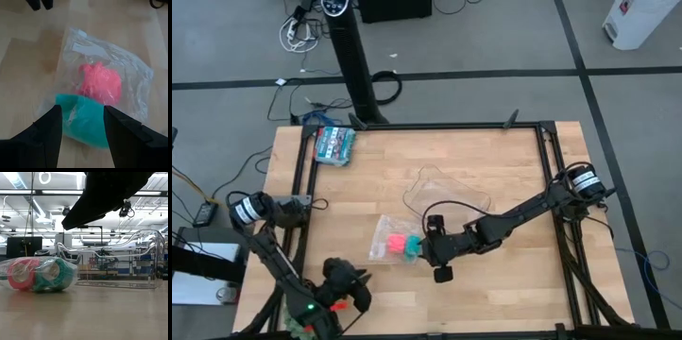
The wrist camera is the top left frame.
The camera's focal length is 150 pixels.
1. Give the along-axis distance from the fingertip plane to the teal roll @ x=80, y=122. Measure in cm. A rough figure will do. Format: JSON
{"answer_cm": 4}
